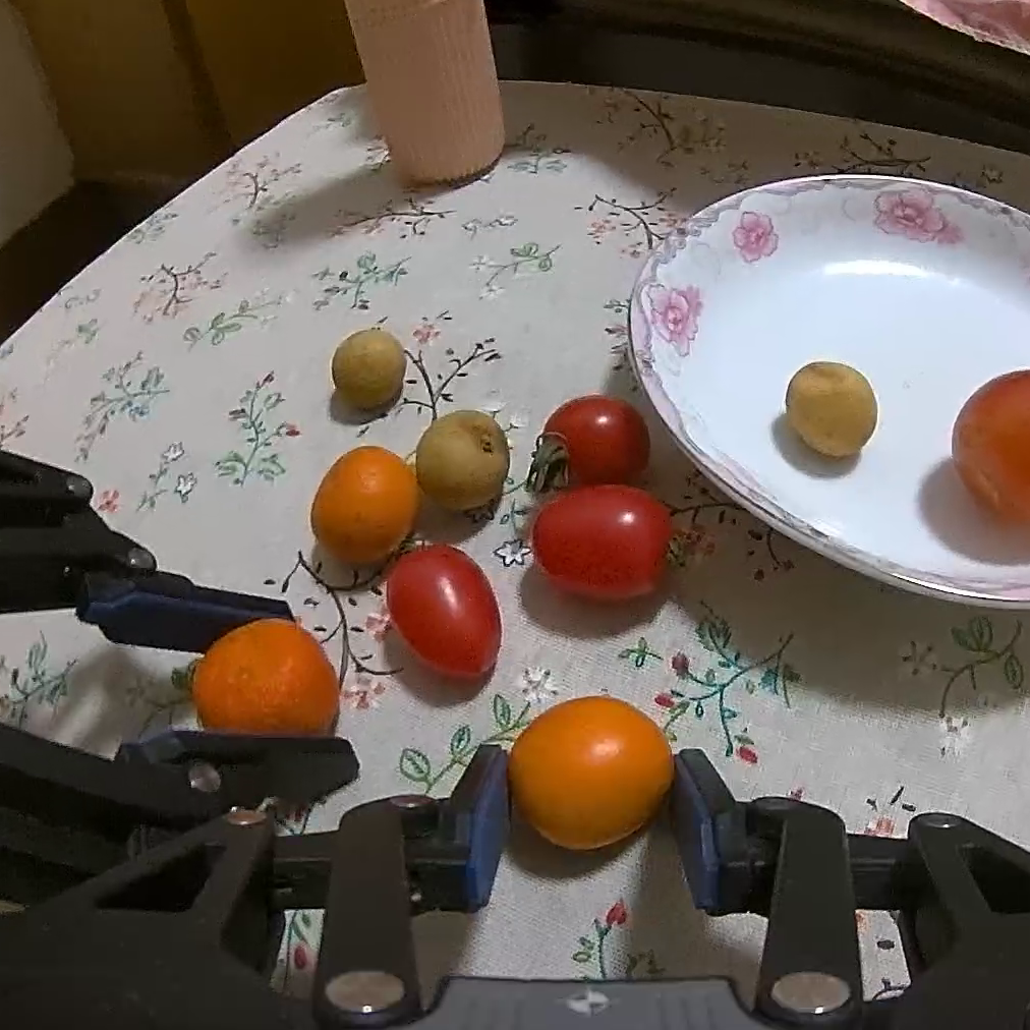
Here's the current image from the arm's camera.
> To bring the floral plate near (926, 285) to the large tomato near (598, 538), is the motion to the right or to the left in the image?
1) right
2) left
2
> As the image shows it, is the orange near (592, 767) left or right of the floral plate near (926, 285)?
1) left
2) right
1
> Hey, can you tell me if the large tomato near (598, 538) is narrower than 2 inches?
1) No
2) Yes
2
